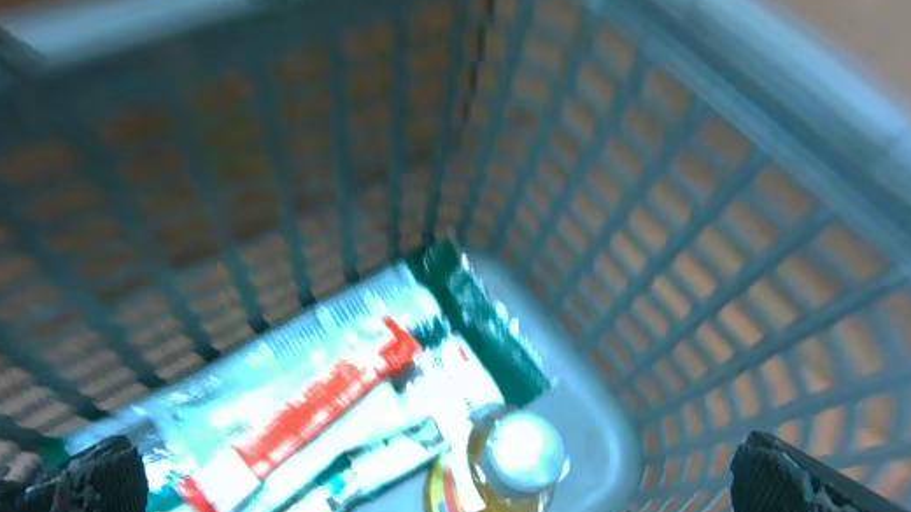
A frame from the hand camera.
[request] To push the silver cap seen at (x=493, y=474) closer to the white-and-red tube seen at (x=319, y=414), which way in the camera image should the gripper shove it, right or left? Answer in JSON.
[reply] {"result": "left"}
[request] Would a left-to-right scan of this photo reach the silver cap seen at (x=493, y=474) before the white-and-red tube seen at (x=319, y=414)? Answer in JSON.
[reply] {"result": "no"}
